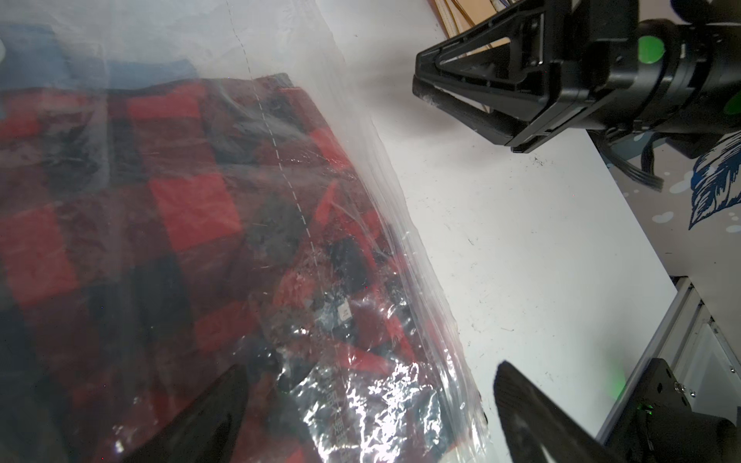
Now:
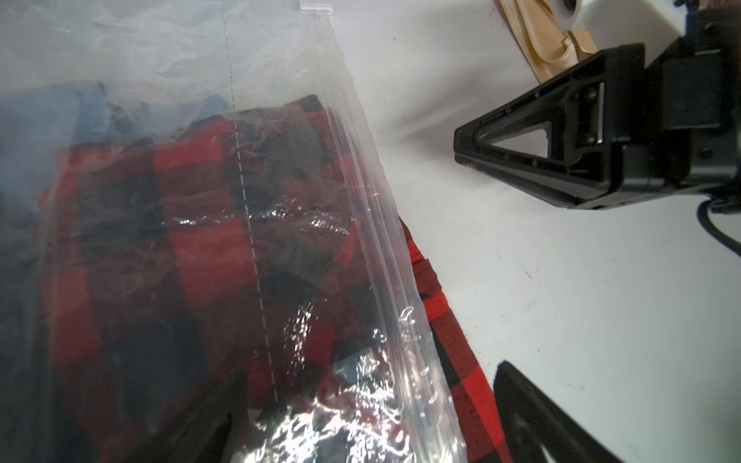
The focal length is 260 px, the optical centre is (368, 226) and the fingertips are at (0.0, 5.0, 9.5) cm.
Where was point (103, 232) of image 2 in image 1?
[70, 174]
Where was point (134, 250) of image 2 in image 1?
[109, 195]
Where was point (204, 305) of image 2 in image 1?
[189, 251]
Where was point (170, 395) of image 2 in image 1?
[158, 336]
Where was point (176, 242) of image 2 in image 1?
[156, 189]
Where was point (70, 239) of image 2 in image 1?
[30, 178]
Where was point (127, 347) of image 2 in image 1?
[109, 289]
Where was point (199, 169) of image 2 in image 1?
[176, 124]
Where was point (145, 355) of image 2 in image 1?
[129, 298]
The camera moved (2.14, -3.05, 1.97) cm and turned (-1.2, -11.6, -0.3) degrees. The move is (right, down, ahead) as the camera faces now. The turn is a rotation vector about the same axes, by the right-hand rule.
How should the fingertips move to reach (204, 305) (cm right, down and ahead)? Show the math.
In image 1: (189, 251)
Lens distortion: small
With the camera's turn undone = (189, 251) rotated by (1.2, 11.6, 0.3) degrees = (258, 242)
Shift in y = 242 - 305 = -63 px
Pixels from centre = 242 - 226 = 16 px
Depth = (focal length × move down - pixels from centre × move ahead) / shift = (260 × (-3.05) - 16 × 1.97) / (-63) = (-793 - 31.52) / (-63) = -824.52 / (-63) = 13.1 cm
Right of the camera ≈ -8.3 cm
Down from the camera ≈ 3.7 cm
Offset = (right, down, depth) - fingertips = (-8.3, 3.7, 13.1) - (0.0, 5.0, 9.5) = (-8.3, -1.3, 3.6) cm
Between the fingers? no
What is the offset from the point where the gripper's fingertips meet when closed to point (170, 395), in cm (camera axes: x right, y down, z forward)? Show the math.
In image 1: (158, 336)
Lens distortion: small
With the camera's turn undone = (158, 336) rotated by (1.2, 11.6, 0.3) degrees = (234, 316)
Shift in y = 316 - 395 = -79 px
Pixels from centre = 316 - 226 = 90 px
Depth = (focal length × move down - pixels from centre × move ahead) / shift = (260 × (-3.05) - 90 × 1.97) / (-79) = (-793 - 177.3) / (-79) = -970.3 / (-79) = 12.3 cm
Right of the camera ≈ -9.4 cm
Down from the camera ≈ 7.5 cm
Offset = (right, down, depth) - fingertips = (-9.4, 7.5, 12.3) - (0.0, 5.0, 9.5) = (-9.4, 2.5, 2.8) cm
Between the fingers? no
